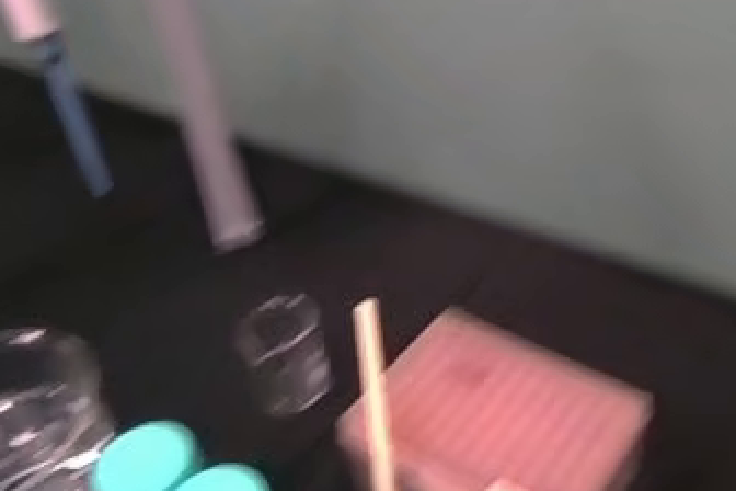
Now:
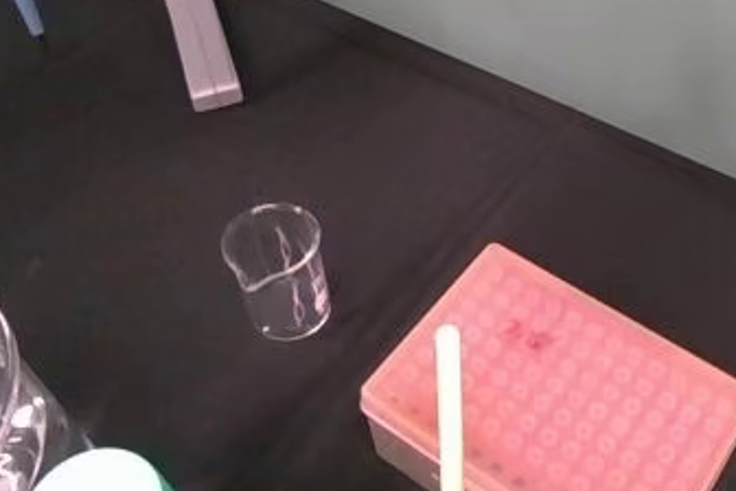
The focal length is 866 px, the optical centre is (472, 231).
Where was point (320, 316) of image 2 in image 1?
[319, 389]
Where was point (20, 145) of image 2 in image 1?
[88, 283]
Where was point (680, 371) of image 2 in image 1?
[588, 390]
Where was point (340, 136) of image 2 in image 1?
[338, 258]
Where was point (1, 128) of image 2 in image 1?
[73, 271]
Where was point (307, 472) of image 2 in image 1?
out of view
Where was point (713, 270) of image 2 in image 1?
[636, 333]
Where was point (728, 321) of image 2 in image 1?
[648, 370]
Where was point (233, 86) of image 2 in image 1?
[253, 226]
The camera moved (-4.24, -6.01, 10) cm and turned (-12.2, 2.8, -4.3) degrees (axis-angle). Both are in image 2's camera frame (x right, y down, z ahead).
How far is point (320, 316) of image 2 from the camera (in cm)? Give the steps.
Same point in image 1: (319, 389)
Lens distortion: small
With the camera's turn undone = (319, 389) rotated by (12.2, -2.8, 4.3) degrees = (273, 190)
Disparity in y = 190 - 316 = -126 px
Pixels from centre = 190 - 231 = -41 px
Depth = (focal length · move down - pixels from centre · move ahead) / disparity = (866 · (-6.01) - (-41) · 10) / (-126) = (-5204.66 - (-410)) / (-126) = -4794.66 / (-126) = 38.1 cm
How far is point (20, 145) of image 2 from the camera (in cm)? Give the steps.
Same point in image 1: (88, 283)
Lens distortion: small
With the camera's turn undone = (88, 283) rotated by (12.2, -2.8, 4.3) degrees = (35, 65)
Disparity in y = 65 - 145 = -80 px
Pixels from centre = 65 - 231 = -166 px
Depth = (focal length · move down - pixels from centre · move ahead) / disparity = (866 · (-6.01) - (-166) · 10) / (-80) = (-5204.66 - (-1660)) / (-80) = -3544.66 / (-80) = 44.3 cm
